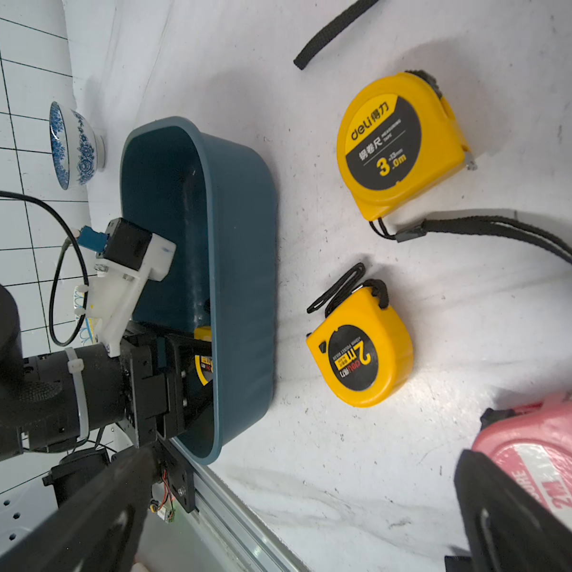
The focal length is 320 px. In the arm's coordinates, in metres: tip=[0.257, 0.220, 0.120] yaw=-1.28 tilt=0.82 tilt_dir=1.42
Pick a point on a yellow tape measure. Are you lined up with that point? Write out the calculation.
Yellow tape measure: pixel (359, 344)
Where the gripper would land if it went straight down: (445, 365)
Offset right in the picture ≈ -0.037 m
Offset up in the picture ≈ 0.008 m
Picture right, in the arm's axes = (cos(yaw), sin(yaw)) = (cos(-1.28), sin(-1.28)) = (0.287, -0.958)
Picture up, in the arm's axes = (-sin(yaw), cos(yaw)) = (0.958, 0.287)
Move = offset right * picture right + offset up * picture up = -0.037 * (0.287, -0.958) + 0.008 * (0.958, 0.287) = (-0.003, 0.038) m
Goal = tip + move = (0.257, 0.220) + (-0.003, 0.038) = (0.254, 0.258) m
Distance to move = sqrt((-0.003)^2 + 0.038^2) = 0.038 m
Lined up (within 0.02 m)? 0.038 >= 0.02, so no
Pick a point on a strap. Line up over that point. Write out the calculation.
Strap: pixel (505, 227)
Where the gripper would land if it went straight down: (445, 365)
Offset right in the picture ≈ 0.025 m
Offset up in the picture ≈ 0.068 m
Picture right, in the arm's axes = (cos(yaw), sin(yaw)) = (cos(-1.28), sin(-1.28)) = (0.287, -0.958)
Picture up, in the arm's axes = (-sin(yaw), cos(yaw)) = (0.958, 0.287)
Move = offset right * picture right + offset up * picture up = 0.025 * (0.287, -0.958) + 0.068 * (0.958, 0.287) = (0.072, -0.004) m
Goal = tip + move = (0.257, 0.220) + (0.072, -0.004) = (0.329, 0.216) m
Distance to move = sqrt(0.072^2 + (-0.004)^2) = 0.072 m
Lined up already (within 0.02 m)? 0.072 >= 0.02, so no
